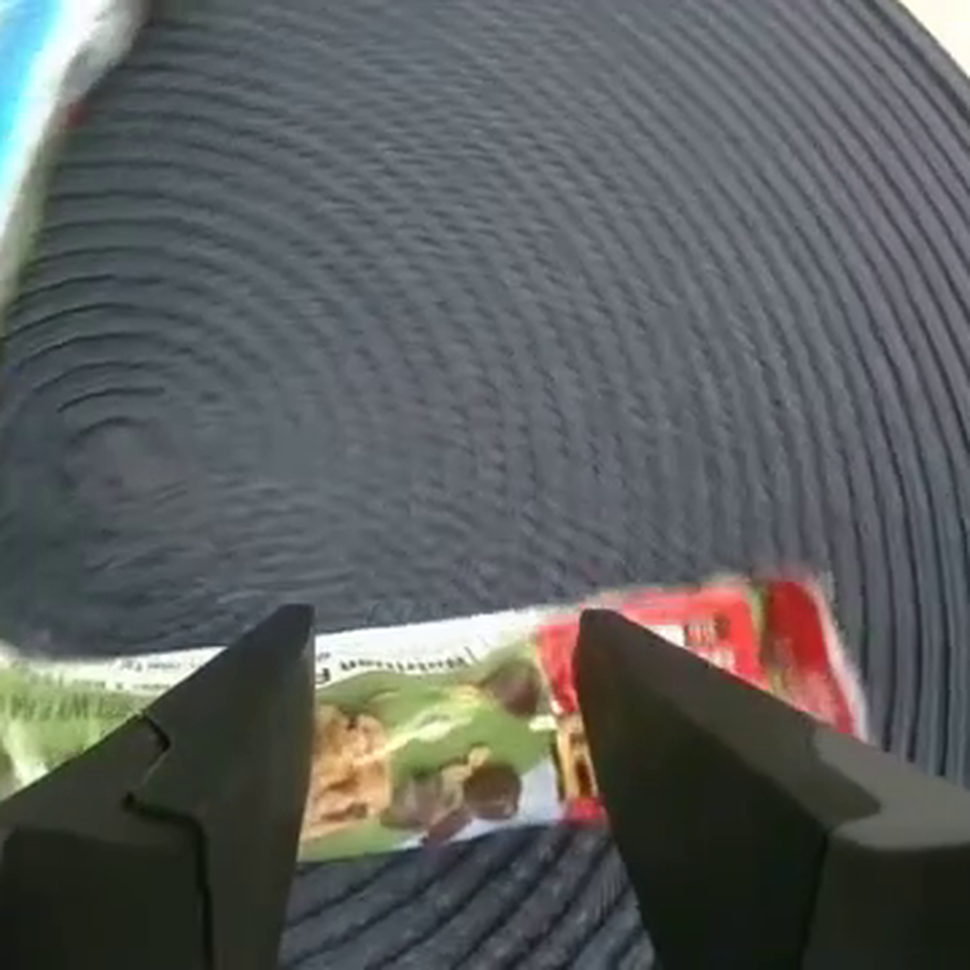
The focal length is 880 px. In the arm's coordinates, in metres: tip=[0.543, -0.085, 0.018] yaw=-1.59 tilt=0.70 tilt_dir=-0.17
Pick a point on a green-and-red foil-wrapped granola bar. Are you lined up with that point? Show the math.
Green-and-red foil-wrapped granola bar: pixel (392, 734)
Going straight down, the gripper lands at: (421, 665)
Gap right in the image ≈ -0.007 m
Gap up in the image ≈ -0.010 m
Image right, in the arm's axes = (cos(yaw), sin(yaw)) = (cos(-1.59), sin(-1.59)) = (-0.019, -1.000)
Image up, in the arm's axes = (-sin(yaw), cos(yaw)) = (1.000, -0.019)
Move = gap right × image right + gap up × image up = -0.007 × (-0.019, -1.000) + (-0.010) × (1.000, -0.019) = (-0.010, 0.007) m
Goal = tip + move = (0.543, -0.085) + (-0.010, 0.007) = (0.533, -0.078) m
Distance to move = √((-0.010)² + 0.007²) = 0.012 m
Lined up (within 0.02 m)? 0.012 < 0.02, so yes
